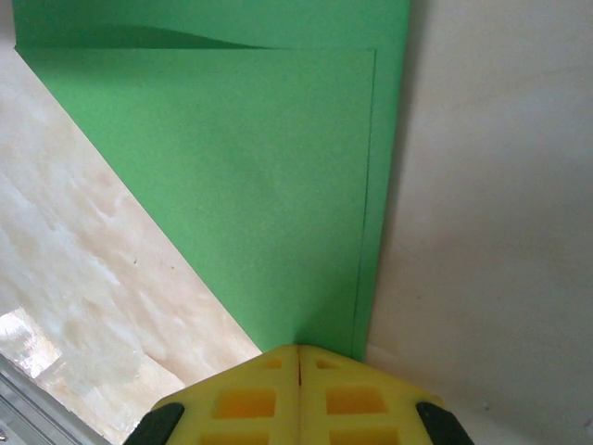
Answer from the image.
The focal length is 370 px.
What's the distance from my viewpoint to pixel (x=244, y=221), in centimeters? Approx. 8.4 cm.
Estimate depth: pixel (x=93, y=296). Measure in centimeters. Approx. 13.5 cm.
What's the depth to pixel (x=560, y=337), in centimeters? Approx. 6.2 cm.
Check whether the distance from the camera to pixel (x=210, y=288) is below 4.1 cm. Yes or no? No.
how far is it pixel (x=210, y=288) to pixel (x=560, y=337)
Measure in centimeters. Approx. 7.9 cm.
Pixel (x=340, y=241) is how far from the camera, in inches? Approx. 2.9 in.
